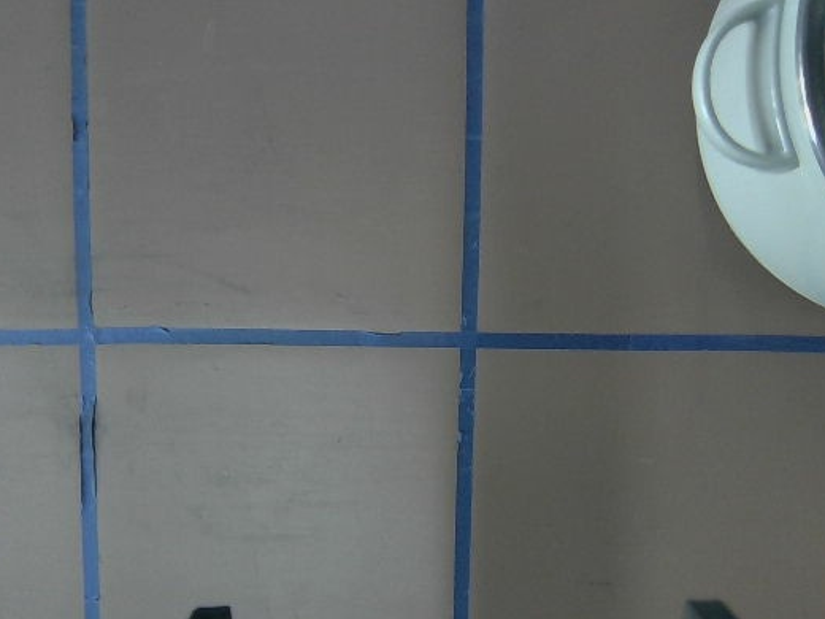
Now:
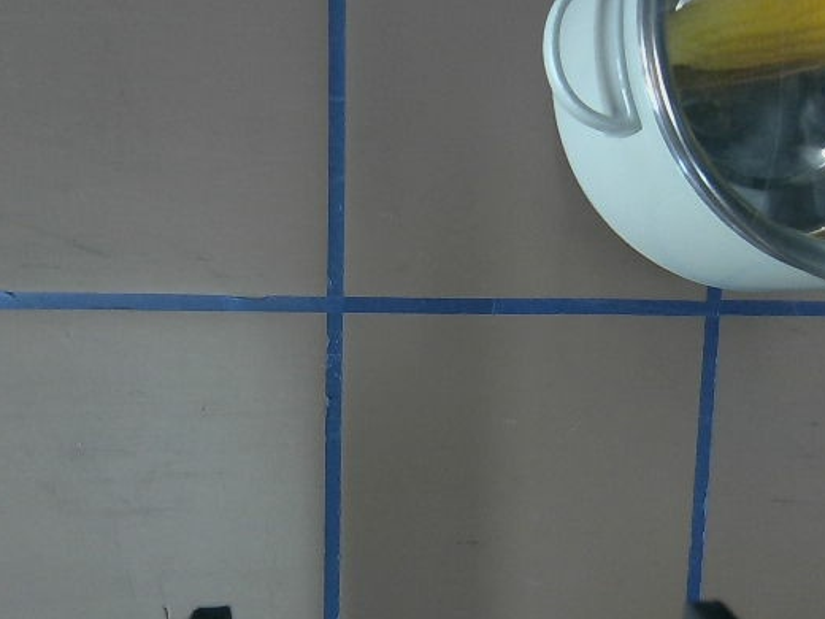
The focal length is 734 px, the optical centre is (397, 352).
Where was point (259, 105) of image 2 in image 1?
[397, 147]
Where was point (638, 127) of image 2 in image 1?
[795, 164]
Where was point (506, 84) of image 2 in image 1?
[646, 118]
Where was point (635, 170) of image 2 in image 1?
[791, 207]
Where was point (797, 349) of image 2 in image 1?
out of view
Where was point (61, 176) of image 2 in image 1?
[212, 220]
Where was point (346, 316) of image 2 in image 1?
[479, 352]
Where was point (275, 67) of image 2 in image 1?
[413, 110]
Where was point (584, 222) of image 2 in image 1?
[728, 256]
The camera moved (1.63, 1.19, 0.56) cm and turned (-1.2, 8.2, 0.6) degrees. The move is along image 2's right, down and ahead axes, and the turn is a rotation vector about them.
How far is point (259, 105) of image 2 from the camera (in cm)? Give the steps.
Same point in image 1: (397, 147)
Lens distortion: small
With the camera's turn undone = (397, 147) rotated by (1.2, -8.2, -0.6) degrees = (289, 129)
Shift in x = 289 − 259 = 30 px
Pixels from centre = 289 − 397 = -108 px
Depth = (focal length × move right − pixels from centre × move ahead) ÷ shift = (734 × 1.63 − (-108) × 0.56) ÷ 30 = (1196.42 − (-60.48)) ÷ 30 = 1256.9 ÷ 30 = 41.9 cm
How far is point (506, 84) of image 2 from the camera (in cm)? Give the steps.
Same point in image 1: (646, 118)
Lens distortion: small
With the camera's turn undone = (646, 118) rotated by (1.2, -8.2, -0.6) degrees = (532, 108)
Shift in x = 532 − 506 = 26 px
Pixels from centre = 532 − 397 = 135 px
Depth = (focal length × move right − pixels from centre × move ahead) ÷ shift = (734 × 1.63 − 135 × 0.56) ÷ 26 = (1196.42 − 75.6) ÷ 26 = 1120.82 ÷ 26 = 43.1 cm
